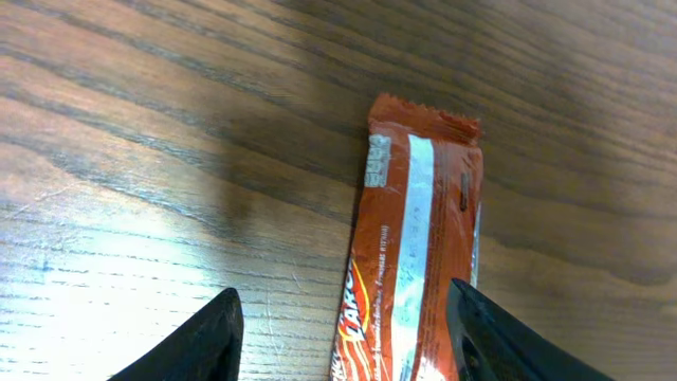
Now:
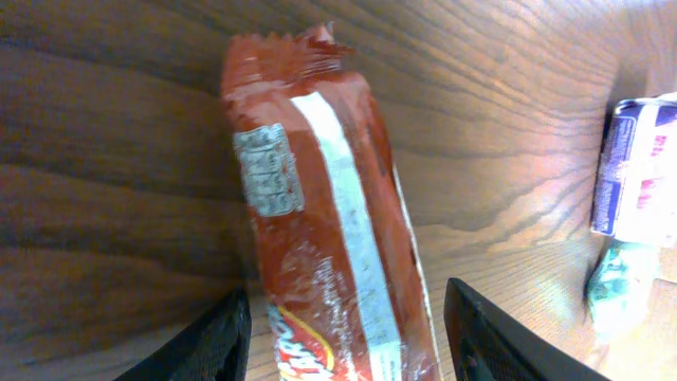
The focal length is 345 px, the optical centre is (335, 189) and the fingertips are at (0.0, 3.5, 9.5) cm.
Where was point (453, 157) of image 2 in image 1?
[617, 214]
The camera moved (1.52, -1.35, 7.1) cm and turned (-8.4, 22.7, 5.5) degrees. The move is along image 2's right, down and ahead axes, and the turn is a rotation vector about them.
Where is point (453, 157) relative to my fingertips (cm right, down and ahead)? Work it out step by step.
Same point in image 1: (617, 214)
Lens distortion: small, but the shift is too small to rely on once the turn is undone
Estimated depth ≈ 15.6 cm
Right of the camera = (x − centre x) × depth ÷ focal length = (453 − 335) × 15.6 ÷ 345 = 5.3 cm
Down from the camera = (y − centre y) × depth ÷ focal length = (157 − 189) × 15.6 ÷ 345 = -1.4 cm
Offset = (right, down, depth) − fingertips = (5.3, -1.4, 15.6) − (0.0, 3.5, 9.5) = (5.3, -4.9, 6.1) cm
Between the fingers? no
